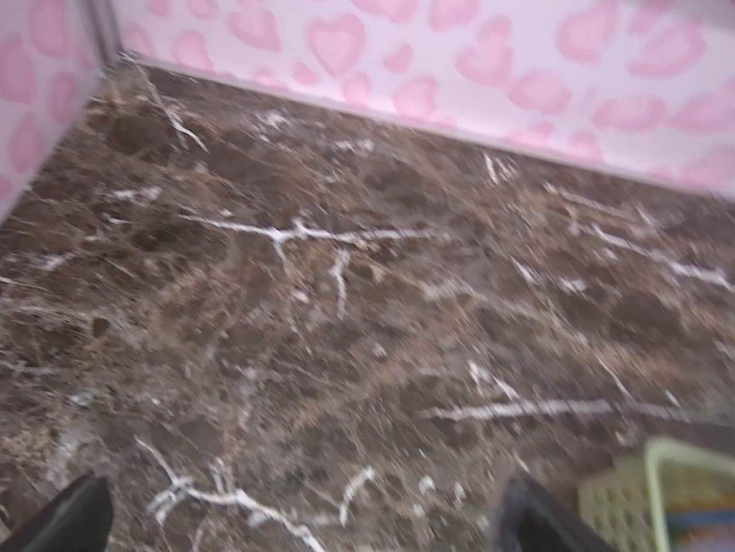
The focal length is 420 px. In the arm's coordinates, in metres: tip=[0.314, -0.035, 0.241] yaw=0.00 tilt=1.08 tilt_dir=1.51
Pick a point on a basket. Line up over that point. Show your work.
Basket: pixel (677, 472)
Spot straight below the gripper: (271, 549)
Error right in the image ≈ 0.256 m
Error up in the image ≈ 0.035 m
Image right, in the arm's axes = (cos(yaw), sin(yaw)) = (cos(0.00), sin(0.00)) = (1.000, 0.000)
Image up, in the arm's axes = (-sin(yaw), cos(yaw)) = (0.000, 1.000)
Move = error right × image right + error up × image up = 0.256 × (1.000, 0.000) + 0.035 × (0.000, 1.000) = (0.256, 0.035) m
Target = tip + move = (0.314, -0.035) + (0.256, 0.035) = (0.570, 0.000) m
Length of the move = √(0.256² + 0.035²) = 0.258 m
Already lined up (within 0.02 m)? 0.258 ≥ 0.02, so no
